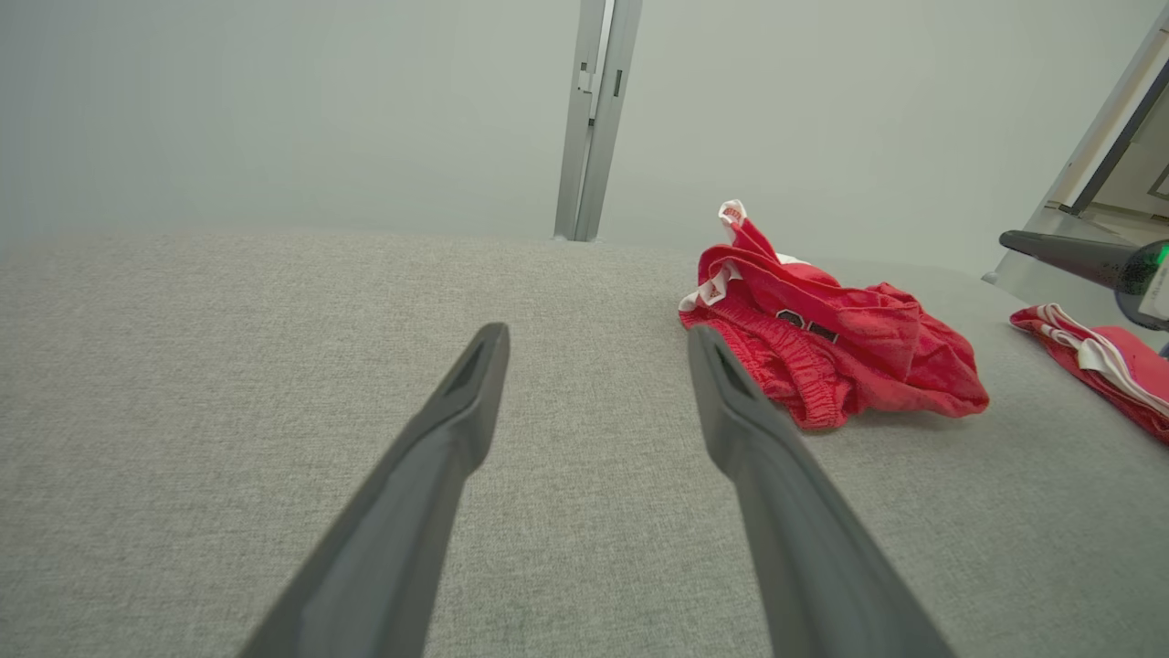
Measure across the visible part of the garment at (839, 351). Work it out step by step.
Physical size ~ 17.6 cm
Edge pixels: (699, 276), (957, 416)
Apparent size = sqrt((957 - 699)**2 + (416 - 276)**2) = 294 px
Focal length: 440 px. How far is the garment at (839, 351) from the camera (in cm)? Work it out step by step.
Depth = focal length * physical size / apparent size = 440 * 17.6 / 294 = 26.3 cm
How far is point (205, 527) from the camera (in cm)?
16.5
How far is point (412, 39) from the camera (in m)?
0.563
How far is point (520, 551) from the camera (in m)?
0.178
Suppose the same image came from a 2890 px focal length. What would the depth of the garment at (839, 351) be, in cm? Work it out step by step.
Depth = focal length * physical size / apparent size = 2890 * 17.6 / 294 = 173.0 cm
